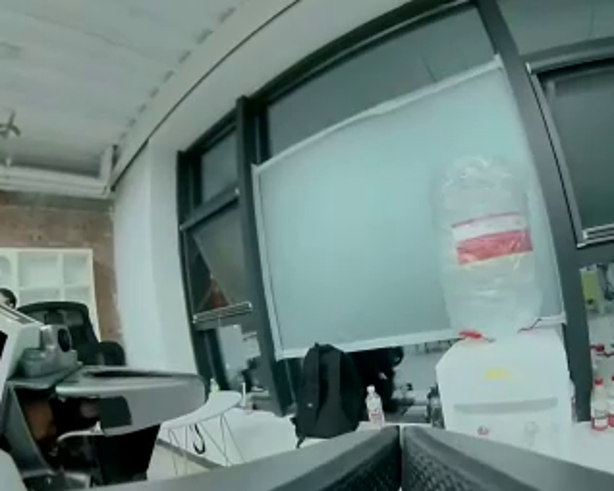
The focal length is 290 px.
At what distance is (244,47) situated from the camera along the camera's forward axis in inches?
74.82

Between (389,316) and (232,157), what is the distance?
1.90 m

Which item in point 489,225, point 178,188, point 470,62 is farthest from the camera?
point 178,188

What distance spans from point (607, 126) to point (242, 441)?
8.441ft

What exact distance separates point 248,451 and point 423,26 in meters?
2.72

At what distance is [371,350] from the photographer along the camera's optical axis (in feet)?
5.03

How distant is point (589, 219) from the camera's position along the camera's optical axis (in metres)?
0.86

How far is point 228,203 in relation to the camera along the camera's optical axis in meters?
2.33

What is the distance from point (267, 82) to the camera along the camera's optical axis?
220.9cm

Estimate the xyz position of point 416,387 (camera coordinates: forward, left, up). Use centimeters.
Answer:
(143.4, -57.8, -80.1)

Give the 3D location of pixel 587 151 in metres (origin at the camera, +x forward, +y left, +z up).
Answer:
(0.875, -1.175, 0.467)

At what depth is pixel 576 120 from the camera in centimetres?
90.4

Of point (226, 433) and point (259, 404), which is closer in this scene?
point (226, 433)

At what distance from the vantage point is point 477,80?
3.967 ft

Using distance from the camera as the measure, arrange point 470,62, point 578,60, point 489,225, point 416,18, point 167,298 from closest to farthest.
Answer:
point 489,225, point 578,60, point 470,62, point 416,18, point 167,298

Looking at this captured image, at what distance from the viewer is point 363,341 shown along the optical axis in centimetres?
153.5

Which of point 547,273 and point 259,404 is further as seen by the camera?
point 259,404

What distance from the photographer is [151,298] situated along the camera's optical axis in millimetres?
2476

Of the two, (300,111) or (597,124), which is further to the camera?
(300,111)

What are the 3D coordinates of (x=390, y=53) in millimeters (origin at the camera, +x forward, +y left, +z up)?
(1651, -452, 1229)

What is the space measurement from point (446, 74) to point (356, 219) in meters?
0.97

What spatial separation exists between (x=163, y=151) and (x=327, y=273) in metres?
2.19

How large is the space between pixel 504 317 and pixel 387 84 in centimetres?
158.4
